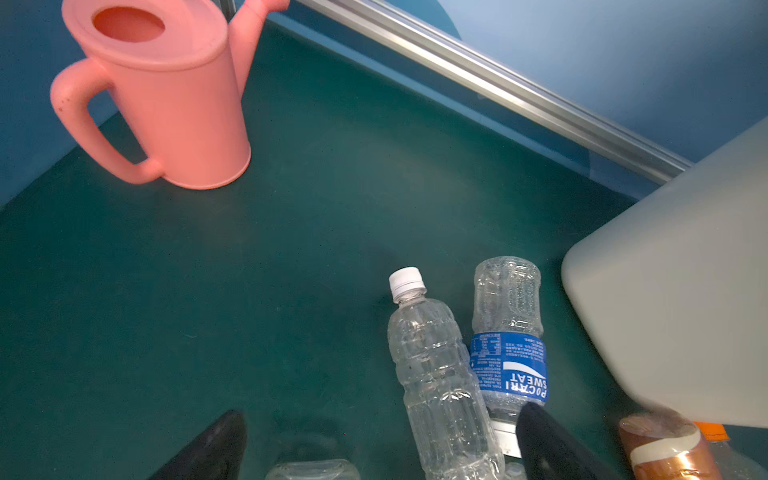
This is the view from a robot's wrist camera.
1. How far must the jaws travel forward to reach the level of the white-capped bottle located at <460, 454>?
approx. 0.044 m
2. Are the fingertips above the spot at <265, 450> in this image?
yes
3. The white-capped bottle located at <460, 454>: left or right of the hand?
right
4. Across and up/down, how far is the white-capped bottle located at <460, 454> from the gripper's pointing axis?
right: 0.056 m, down: 0.108 m
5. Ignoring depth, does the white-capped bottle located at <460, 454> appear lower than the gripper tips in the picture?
yes
